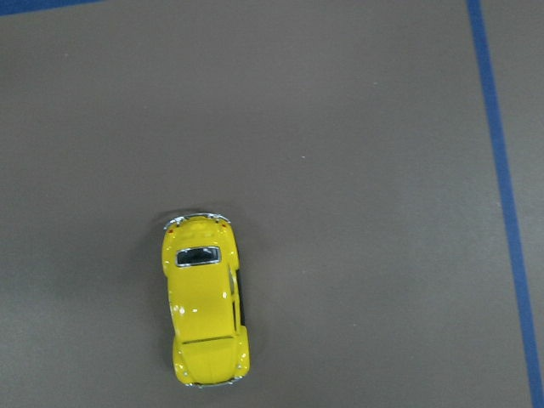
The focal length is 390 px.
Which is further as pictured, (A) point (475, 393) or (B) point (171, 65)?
(A) point (475, 393)

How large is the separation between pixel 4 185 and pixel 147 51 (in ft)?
0.411

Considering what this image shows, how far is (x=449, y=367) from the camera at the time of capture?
11.07 inches

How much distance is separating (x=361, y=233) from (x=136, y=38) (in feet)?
0.644

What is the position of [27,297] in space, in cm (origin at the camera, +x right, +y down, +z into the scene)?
(-16.0, 6.2, 25.5)

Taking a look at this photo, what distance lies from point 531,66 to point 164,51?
0.252 meters

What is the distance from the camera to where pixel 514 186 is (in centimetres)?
27.8

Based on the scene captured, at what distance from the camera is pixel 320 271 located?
0.889ft

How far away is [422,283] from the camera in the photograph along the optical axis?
0.276 metres

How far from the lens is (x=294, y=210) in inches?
10.50

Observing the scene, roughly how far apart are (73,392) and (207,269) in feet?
0.437

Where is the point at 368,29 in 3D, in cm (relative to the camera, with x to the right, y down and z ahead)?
(6.5, -11.6, 26.3)

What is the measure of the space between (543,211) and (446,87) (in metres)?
0.114

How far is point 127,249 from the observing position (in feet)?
0.849

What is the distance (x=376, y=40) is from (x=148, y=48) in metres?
0.150

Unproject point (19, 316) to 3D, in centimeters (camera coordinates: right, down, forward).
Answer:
(-16.6, 7.5, 25.5)

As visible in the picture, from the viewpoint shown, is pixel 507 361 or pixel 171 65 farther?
pixel 507 361

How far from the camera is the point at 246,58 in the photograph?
0.257 metres

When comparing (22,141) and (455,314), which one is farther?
(455,314)

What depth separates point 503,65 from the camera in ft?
0.892

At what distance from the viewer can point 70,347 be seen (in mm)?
259
